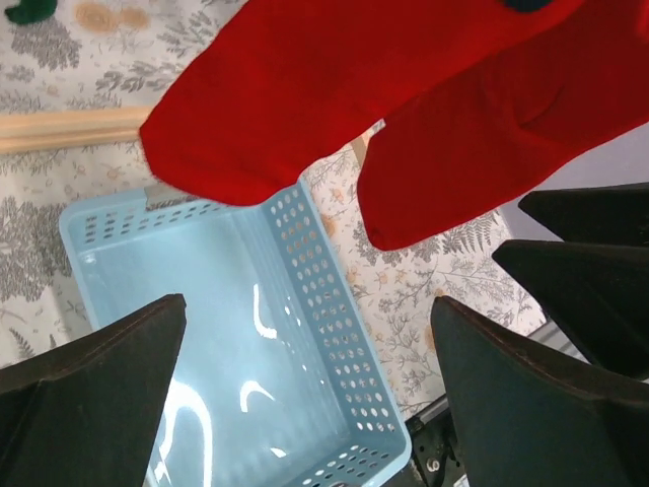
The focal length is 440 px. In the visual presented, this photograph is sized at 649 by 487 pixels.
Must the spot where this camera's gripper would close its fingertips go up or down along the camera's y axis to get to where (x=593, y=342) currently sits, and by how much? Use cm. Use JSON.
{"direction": "down", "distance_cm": 2.5}

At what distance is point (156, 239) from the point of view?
1.338ft

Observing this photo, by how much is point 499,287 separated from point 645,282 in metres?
0.48

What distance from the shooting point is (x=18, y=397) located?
2.59 inches

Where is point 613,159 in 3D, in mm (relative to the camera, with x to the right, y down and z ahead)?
(407, -118, 618)

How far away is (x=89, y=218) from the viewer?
321mm

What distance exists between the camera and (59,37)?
0.42 m

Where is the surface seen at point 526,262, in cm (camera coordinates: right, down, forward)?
(9.5, 0.9, 20.7)

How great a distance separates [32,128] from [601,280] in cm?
40.5

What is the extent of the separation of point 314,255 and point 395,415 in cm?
16.5

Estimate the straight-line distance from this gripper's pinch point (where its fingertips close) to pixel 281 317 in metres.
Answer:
0.31

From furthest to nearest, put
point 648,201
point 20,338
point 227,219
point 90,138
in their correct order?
point 227,219 → point 90,138 → point 20,338 → point 648,201

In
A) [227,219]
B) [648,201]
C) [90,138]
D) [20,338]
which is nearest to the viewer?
[648,201]

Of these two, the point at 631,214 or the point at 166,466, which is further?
the point at 166,466

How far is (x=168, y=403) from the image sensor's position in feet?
1.22

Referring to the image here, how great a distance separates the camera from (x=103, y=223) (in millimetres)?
342

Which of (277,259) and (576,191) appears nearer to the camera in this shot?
(576,191)

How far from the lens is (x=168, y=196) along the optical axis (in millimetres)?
350

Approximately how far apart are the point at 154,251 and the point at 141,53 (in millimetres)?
221

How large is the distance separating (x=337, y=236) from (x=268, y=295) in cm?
11.9

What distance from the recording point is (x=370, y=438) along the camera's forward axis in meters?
0.42

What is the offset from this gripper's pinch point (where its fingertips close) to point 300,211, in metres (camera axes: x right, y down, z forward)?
(-0.018, -0.051, 0.273)

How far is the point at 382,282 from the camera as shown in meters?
0.54

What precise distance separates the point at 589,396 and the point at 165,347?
10.9 centimetres

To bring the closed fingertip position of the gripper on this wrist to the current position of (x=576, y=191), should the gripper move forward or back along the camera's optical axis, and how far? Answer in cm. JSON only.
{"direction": "forward", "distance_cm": 9.8}

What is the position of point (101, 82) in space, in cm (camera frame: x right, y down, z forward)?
(-22.2, -16.0, 42.8)

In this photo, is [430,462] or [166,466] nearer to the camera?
[166,466]
